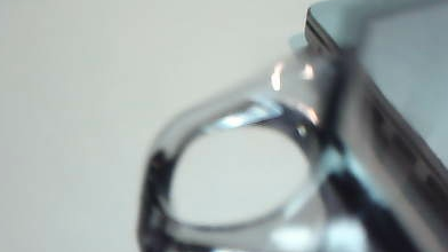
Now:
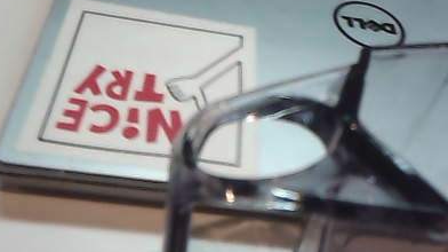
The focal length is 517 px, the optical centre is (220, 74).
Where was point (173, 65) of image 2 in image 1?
out of view
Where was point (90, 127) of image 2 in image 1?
out of view
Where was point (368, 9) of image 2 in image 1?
out of view
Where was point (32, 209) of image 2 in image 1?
out of view
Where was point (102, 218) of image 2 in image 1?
out of view
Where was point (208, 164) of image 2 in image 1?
out of view
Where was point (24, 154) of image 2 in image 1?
out of view
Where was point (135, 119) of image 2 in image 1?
out of view
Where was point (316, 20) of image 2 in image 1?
out of view
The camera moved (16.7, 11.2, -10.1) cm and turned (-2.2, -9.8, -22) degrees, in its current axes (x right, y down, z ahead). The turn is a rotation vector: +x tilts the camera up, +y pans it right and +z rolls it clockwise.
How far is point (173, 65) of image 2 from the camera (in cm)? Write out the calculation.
Same point in image 1: out of view, so can't triangulate
Estimated depth ≈ 22.9 cm
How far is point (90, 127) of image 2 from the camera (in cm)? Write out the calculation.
Same point in image 1: out of view, so can't triangulate
Estimated depth ≈ 19.8 cm
